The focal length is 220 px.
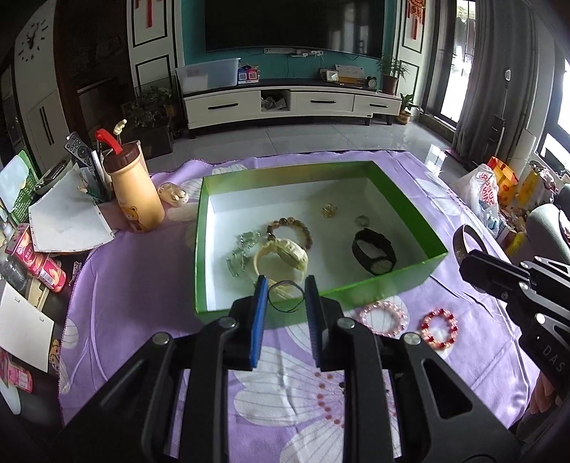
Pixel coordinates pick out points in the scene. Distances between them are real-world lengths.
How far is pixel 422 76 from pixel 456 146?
0.990 metres

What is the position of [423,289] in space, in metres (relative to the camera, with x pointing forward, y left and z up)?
(0.250, -0.191, -0.088)

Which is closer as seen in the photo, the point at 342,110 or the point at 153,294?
the point at 153,294

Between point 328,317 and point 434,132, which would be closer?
point 328,317

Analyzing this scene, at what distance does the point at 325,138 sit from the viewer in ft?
5.284

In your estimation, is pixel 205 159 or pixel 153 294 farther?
pixel 205 159

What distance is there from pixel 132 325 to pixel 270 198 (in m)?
0.279

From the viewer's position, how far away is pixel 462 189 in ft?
2.831

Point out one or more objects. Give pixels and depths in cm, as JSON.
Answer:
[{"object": "green box", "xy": [356, 292], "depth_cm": 19.5}]

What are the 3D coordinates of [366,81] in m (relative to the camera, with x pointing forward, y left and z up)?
(1.731, -0.807, 1.442)

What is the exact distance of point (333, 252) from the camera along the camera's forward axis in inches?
11.56

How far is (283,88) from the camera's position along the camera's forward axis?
1.494m

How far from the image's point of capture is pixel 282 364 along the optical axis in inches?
7.59

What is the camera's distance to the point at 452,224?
0.341m

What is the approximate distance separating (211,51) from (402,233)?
6.299 feet

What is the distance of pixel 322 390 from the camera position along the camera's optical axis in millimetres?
171

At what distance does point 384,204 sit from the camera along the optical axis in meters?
0.325

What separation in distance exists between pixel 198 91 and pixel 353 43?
150.2 cm
